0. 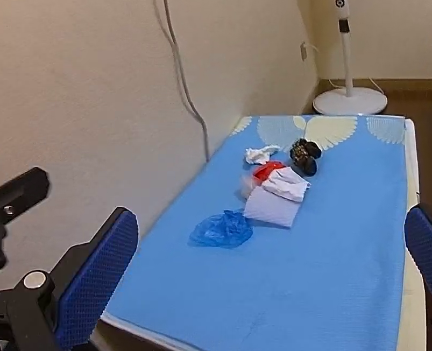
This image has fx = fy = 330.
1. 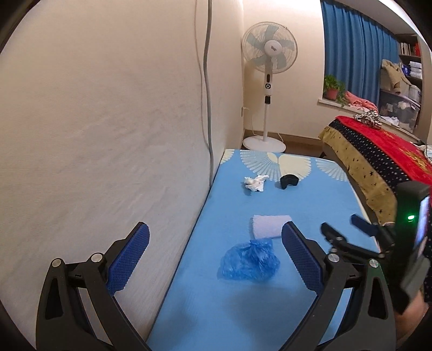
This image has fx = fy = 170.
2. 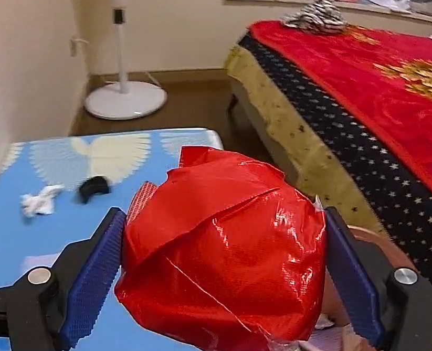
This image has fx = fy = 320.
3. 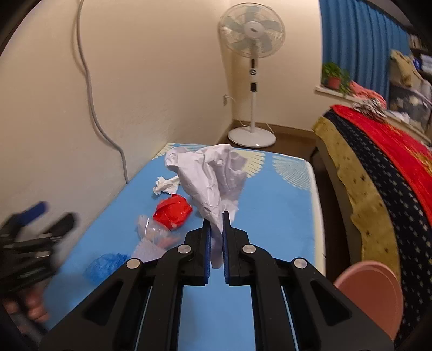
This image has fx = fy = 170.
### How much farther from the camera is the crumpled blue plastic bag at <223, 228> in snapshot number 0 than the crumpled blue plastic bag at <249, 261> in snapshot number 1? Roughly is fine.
12in

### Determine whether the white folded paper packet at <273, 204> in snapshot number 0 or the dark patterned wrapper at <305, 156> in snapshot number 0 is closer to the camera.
The white folded paper packet

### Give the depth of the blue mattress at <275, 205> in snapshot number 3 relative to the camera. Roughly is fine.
Approximately 13in

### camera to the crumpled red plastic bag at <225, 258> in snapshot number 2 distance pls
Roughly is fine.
Approximately 4in

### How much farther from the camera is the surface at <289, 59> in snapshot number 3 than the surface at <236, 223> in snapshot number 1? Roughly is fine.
26in

